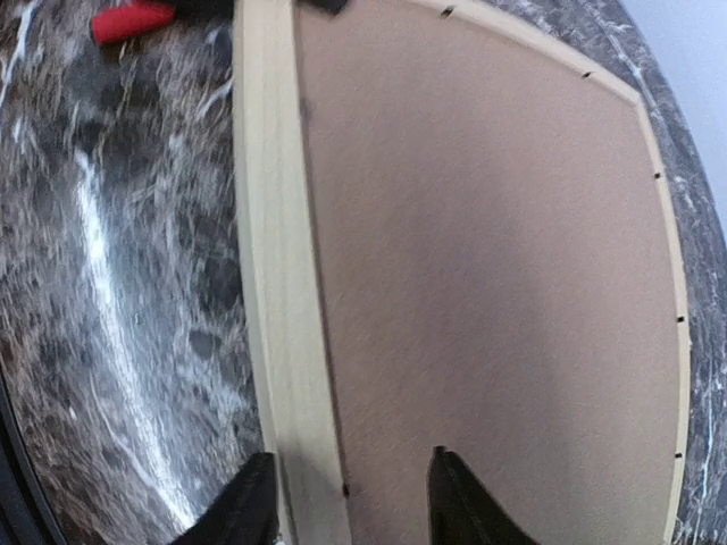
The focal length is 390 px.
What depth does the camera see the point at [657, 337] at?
25 centimetres
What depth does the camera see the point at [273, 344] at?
11 centimetres
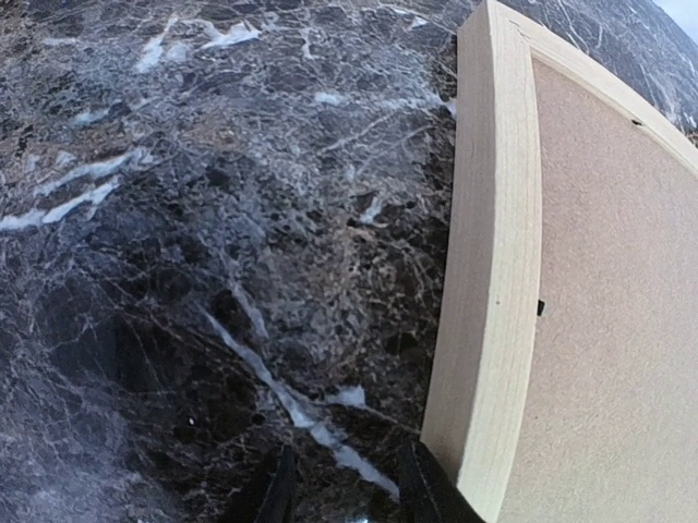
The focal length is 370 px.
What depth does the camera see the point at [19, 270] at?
8 centimetres
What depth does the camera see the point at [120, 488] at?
8 centimetres
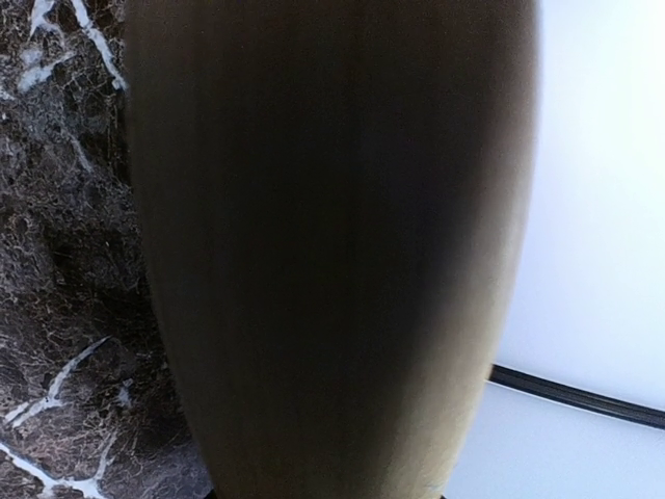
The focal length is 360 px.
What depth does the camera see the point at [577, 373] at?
59 centimetres
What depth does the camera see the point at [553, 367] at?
62 centimetres
